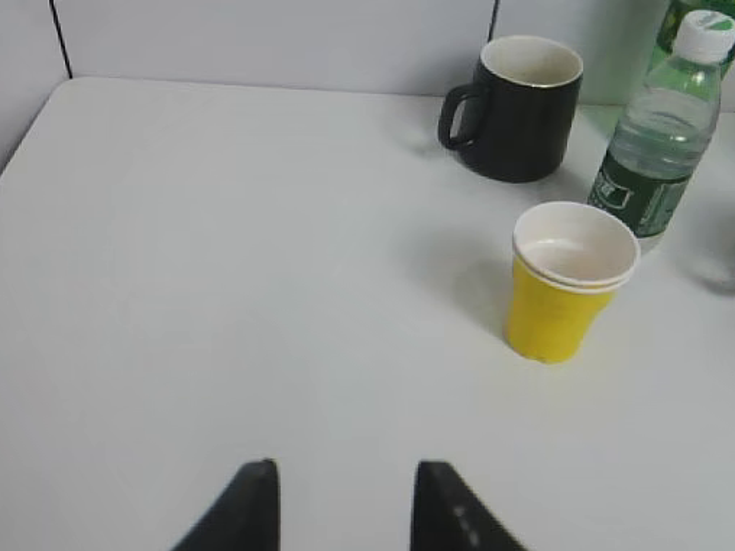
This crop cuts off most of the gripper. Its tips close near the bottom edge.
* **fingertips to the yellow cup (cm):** 36.0
